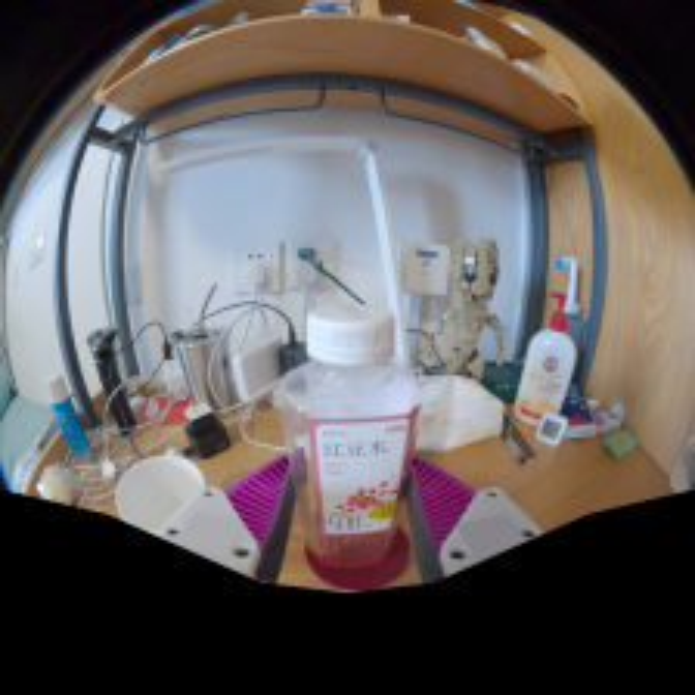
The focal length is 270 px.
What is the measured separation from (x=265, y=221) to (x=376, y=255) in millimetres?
196

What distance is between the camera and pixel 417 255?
0.403 meters

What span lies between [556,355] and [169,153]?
0.725 meters

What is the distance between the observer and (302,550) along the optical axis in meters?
0.177

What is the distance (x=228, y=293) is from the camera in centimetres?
42.5

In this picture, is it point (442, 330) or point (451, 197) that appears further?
point (451, 197)

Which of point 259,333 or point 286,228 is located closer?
point 286,228

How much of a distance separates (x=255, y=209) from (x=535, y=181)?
557mm

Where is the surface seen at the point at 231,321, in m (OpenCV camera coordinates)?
(-0.202, -0.044, 0.437)

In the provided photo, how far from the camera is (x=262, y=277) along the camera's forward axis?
41.4 cm

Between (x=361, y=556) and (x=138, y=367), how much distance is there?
529 millimetres

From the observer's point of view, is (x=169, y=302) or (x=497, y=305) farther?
(x=497, y=305)

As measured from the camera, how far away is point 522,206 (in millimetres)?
430

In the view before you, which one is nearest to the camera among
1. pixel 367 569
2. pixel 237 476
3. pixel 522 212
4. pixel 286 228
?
pixel 367 569

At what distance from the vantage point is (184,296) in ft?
1.365

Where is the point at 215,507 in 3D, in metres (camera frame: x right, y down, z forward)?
(-0.052, 0.063, 0.083)

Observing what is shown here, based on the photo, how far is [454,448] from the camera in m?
0.301

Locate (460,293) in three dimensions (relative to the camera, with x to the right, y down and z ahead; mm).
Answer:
(155, -73, 348)

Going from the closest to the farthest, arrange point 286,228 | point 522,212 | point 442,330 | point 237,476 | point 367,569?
point 367,569, point 237,476, point 442,330, point 286,228, point 522,212

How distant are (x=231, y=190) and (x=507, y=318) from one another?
1.929 feet

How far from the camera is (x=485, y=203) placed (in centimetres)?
42.7

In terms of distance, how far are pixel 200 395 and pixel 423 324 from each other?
391 millimetres

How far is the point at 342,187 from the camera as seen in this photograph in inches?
15.59
